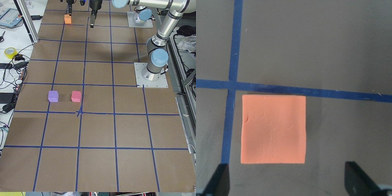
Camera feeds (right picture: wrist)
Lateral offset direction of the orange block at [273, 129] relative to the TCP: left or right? To reach the orange block at [273, 129], the hand has to go left.
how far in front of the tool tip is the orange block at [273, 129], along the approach The along-axis distance from the fingertips to the orange block at [273, 129] works out to 11 mm.
